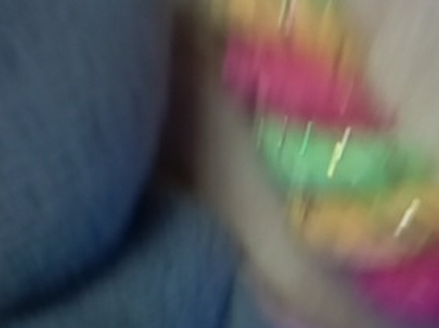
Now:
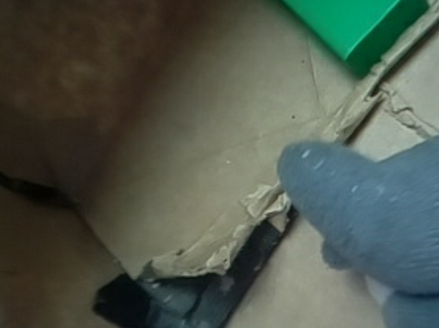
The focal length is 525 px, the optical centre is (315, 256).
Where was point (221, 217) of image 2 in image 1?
out of view
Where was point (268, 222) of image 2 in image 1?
out of view
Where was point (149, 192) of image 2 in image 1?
out of view
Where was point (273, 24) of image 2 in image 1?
out of view
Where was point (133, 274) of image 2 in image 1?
out of view
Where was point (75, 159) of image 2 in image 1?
out of view
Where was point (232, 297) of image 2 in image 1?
out of view
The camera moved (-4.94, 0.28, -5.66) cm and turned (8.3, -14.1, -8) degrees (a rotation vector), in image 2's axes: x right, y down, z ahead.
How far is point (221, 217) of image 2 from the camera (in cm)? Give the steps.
Same point in image 1: out of view, so can't triangulate
Depth ~ 17.2 cm
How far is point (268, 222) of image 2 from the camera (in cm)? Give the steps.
Same point in image 1: out of view, so can't triangulate
Depth ~ 16.1 cm
